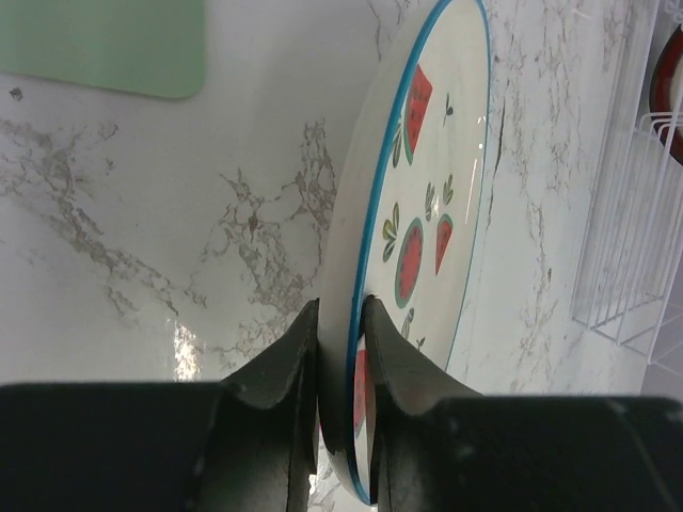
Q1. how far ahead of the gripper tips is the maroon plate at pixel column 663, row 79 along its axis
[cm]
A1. roughly 31.1 centimeters

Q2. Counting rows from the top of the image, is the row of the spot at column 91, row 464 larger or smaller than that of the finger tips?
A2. larger

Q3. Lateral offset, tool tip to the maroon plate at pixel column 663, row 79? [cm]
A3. 31.1 centimeters to the right

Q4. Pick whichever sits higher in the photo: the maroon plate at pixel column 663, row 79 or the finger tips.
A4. the maroon plate at pixel column 663, row 79

